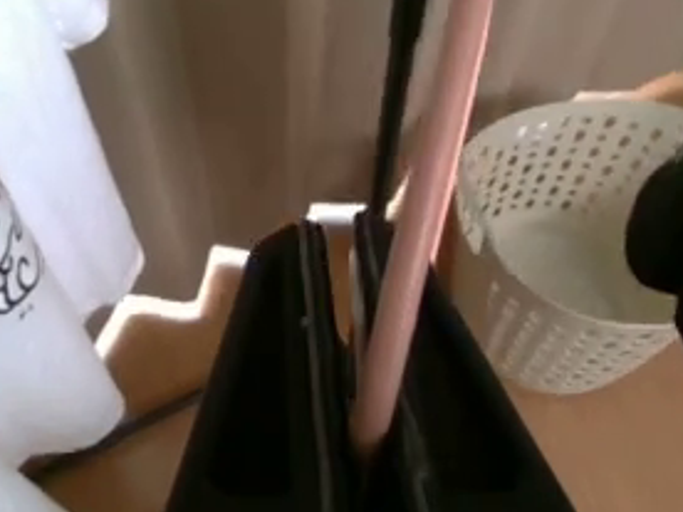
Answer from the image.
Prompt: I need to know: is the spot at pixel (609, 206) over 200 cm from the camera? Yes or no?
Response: no

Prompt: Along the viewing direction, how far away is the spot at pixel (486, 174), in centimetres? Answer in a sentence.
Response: From where the picture was taken, the spot at pixel (486, 174) is about 126.3 cm away.

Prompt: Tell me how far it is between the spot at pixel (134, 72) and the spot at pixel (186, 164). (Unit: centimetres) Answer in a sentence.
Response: The segment joining the spot at pixel (134, 72) and the spot at pixel (186, 164) has a length of 25.0 cm.

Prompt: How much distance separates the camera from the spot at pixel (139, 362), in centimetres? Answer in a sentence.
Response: The z-distance from the camera to the spot at pixel (139, 362) is 130.4 cm.

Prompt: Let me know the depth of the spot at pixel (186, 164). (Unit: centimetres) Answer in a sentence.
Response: The depth of the spot at pixel (186, 164) is 108.6 cm.

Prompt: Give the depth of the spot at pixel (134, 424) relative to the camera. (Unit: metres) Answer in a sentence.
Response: The range from the camera to the spot at pixel (134, 424) is 1.234 m.

